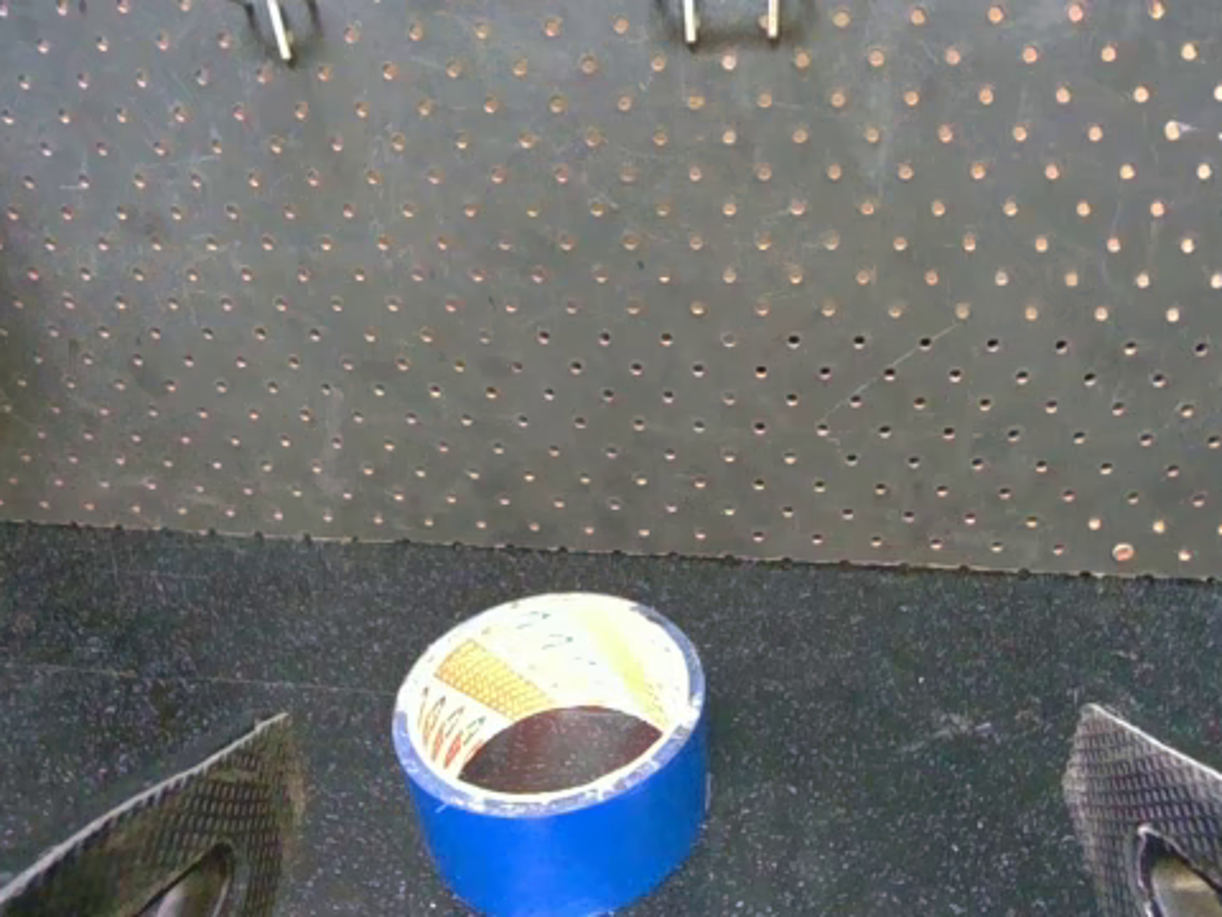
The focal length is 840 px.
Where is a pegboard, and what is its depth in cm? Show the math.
Pixel: (948, 284)
Edge pixels: (689, 49), (689, 554)
Span in pixels = 554 - 49 = 505 px
Actual span ≈ 20.6 cm
Distance from the camera = focal length · actual span / span in pixels = 840 · 20.6 / 505 = 34.3 cm
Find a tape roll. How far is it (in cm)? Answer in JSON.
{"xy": [551, 727], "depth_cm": 29.9}
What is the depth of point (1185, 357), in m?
0.315
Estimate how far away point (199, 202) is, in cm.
34.5
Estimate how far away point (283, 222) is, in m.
0.344
